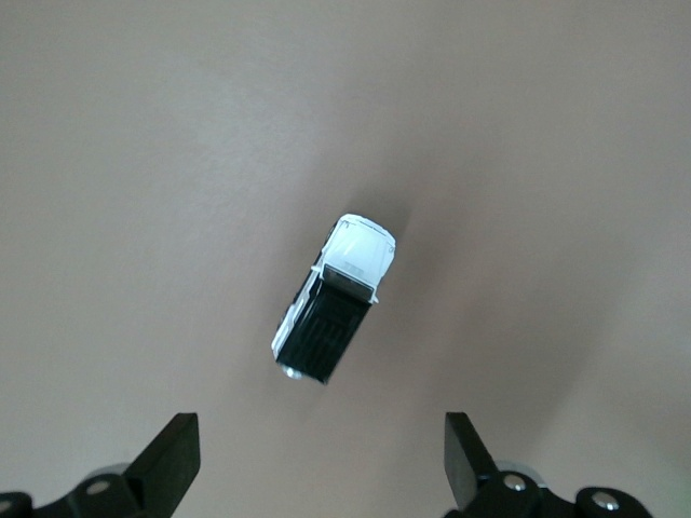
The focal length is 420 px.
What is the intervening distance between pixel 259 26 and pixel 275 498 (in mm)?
386

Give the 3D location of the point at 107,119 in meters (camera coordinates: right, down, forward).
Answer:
(-0.173, -0.104, 0.298)

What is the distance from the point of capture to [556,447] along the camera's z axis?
1.280 feet

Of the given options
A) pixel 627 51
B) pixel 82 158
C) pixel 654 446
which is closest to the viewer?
pixel 82 158

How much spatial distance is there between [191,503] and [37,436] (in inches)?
5.40

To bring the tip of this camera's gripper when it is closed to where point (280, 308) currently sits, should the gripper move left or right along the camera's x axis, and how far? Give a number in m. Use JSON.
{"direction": "left", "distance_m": 0.045}

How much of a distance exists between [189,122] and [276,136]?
6.4cm

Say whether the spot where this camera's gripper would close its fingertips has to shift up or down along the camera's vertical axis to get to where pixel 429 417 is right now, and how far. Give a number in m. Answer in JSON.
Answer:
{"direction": "down", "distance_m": 0.074}

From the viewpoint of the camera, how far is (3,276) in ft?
1.02

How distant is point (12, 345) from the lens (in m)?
0.32

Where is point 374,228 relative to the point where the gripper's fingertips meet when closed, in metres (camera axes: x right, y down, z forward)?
(0.030, -0.089, 0.155)

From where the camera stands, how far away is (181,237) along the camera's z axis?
319 millimetres

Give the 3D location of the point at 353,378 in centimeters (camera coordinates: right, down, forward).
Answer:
(0.4, 9.8, 35.7)

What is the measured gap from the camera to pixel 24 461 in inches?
13.37

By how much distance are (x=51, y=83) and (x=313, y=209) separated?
0.664 ft

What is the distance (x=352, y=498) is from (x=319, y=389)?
113mm

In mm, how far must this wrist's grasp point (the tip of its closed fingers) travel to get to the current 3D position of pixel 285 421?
211

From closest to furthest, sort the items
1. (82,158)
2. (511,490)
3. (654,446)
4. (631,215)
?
1. (511,490)
2. (82,158)
3. (631,215)
4. (654,446)

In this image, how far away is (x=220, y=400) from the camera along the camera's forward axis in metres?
0.35

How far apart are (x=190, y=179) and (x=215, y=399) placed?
180mm

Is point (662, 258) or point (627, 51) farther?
point (662, 258)

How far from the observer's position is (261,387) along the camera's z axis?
13.77 inches

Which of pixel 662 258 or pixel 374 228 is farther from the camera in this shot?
pixel 662 258

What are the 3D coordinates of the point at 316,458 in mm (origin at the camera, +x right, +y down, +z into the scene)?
(-28, 171, 367)

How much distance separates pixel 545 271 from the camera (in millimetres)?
355

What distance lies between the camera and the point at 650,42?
327 mm

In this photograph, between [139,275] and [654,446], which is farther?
[654,446]
